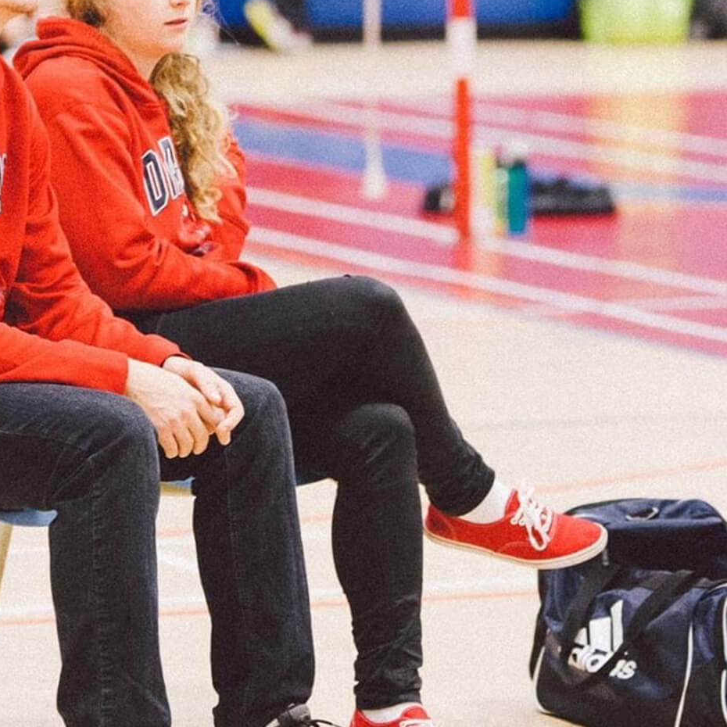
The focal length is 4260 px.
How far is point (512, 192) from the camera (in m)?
15.539
